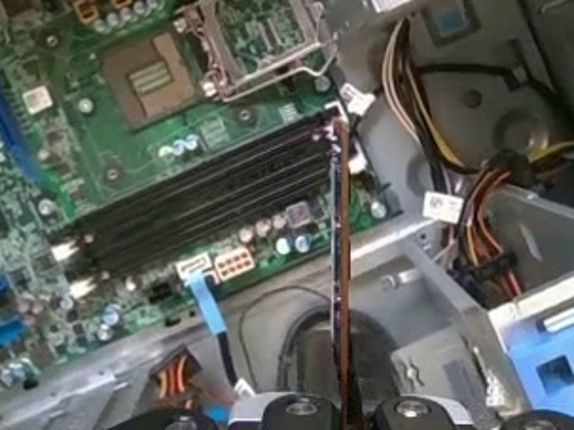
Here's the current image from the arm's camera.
Measured point to point, the spot at column 190, row 125 and the square metal processor socket at column 258, row 31 are 6 centimetres apart.
The spot at column 21, row 252 appears at a camera distance of 39 centimetres.
From the lens, the square metal processor socket at column 258, row 31 is about 38 centimetres away.
The scene depth at the spot at column 120, row 10 is 37 centimetres.
